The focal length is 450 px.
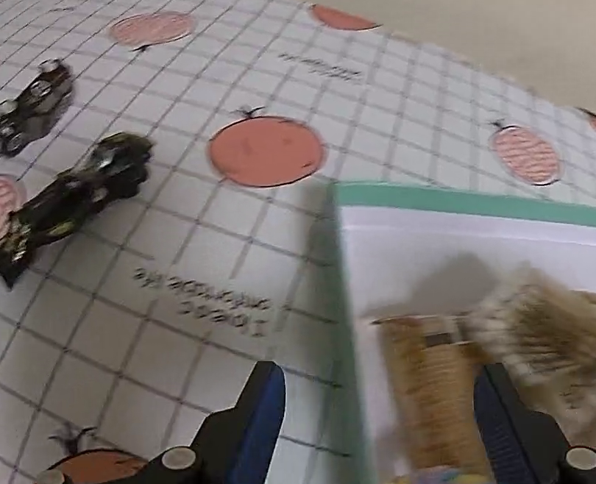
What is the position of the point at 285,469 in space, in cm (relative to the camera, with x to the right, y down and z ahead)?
(-0.8, 8.9, 16.3)

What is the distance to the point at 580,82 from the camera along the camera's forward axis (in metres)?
0.385

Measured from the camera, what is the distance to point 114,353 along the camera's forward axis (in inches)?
7.15

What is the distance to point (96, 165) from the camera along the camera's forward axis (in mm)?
206

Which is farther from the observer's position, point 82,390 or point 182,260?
point 182,260

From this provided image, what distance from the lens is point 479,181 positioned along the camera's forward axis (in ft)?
0.924

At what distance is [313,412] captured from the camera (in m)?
0.179

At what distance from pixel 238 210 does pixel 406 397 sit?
12.6 cm

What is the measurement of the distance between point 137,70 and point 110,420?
241mm

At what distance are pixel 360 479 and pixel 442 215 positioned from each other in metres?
0.145

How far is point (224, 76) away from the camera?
0.306m

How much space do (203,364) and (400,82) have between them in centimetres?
26.4

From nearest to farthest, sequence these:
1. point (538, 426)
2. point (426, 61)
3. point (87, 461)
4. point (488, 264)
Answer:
point (538, 426)
point (87, 461)
point (488, 264)
point (426, 61)

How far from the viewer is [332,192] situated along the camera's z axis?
0.693 feet

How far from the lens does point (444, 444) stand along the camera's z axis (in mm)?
153

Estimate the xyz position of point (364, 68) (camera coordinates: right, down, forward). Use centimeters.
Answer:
(5.0, -13.9, 34.1)

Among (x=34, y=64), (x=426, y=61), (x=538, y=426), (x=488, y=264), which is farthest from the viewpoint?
(x=426, y=61)

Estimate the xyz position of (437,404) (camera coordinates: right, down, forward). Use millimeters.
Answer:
(53, 64, 162)

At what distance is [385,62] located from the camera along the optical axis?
0.353m

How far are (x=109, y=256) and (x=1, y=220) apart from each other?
0.244 feet

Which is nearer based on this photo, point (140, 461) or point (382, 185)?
point (140, 461)
